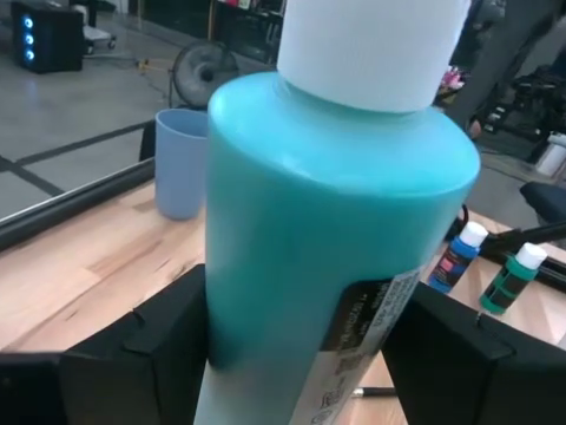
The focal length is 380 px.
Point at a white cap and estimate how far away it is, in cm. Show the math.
Position in the image: (367, 47)
Edges: (278, 56), (451, 56)
Size in the image = 451 - 278 = 173 px
Actual size ≈ 2.5 cm
Depth = focal length · actual size / size in the image = 380 · 2.5 / 173 = 5.5 cm
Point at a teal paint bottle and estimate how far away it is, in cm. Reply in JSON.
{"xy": [343, 165], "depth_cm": 5.3}
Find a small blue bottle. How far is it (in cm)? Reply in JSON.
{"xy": [461, 252], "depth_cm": 48.1}
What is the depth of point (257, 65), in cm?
463.3
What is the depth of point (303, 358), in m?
0.073
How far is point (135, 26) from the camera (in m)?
4.766
